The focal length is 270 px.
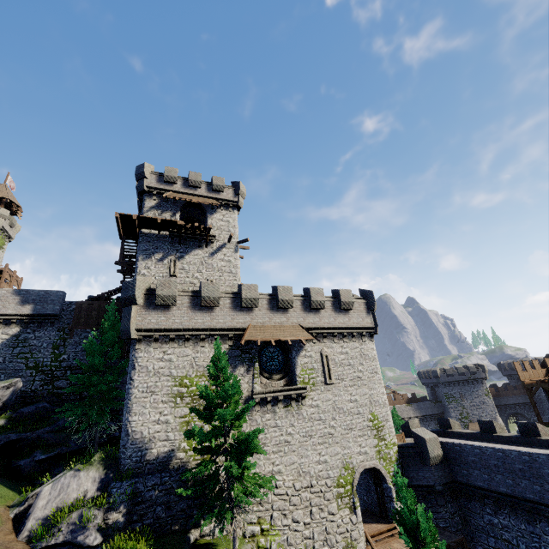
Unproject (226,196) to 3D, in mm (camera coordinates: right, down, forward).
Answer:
(-5542, -8878, 31391)

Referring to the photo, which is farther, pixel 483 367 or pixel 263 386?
pixel 483 367

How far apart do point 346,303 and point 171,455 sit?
16.9 m

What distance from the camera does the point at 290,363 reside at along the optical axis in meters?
21.5

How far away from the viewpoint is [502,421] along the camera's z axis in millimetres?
58531

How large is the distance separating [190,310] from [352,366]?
14.0m

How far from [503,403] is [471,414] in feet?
30.0

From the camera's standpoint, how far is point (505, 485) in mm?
17688

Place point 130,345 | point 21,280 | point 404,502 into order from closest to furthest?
point 404,502
point 130,345
point 21,280

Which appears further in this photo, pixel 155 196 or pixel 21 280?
pixel 21 280

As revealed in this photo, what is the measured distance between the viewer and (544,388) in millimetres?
32719

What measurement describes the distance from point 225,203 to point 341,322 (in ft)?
60.2

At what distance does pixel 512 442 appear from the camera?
20781mm

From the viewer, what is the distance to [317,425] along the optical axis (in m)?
20.0

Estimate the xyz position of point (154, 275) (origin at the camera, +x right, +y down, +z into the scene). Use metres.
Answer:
(-11.04, 0.12, 25.33)

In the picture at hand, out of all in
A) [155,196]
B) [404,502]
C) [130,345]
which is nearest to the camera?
[404,502]

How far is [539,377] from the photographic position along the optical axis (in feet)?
110

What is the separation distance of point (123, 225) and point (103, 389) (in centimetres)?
1429

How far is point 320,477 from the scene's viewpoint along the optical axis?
18609 mm

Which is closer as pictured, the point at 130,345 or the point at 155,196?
the point at 130,345

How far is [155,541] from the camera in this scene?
1290cm

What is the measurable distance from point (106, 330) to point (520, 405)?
82590 mm

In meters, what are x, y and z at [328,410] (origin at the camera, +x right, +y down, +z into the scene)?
(4.11, 10.25, 20.70)
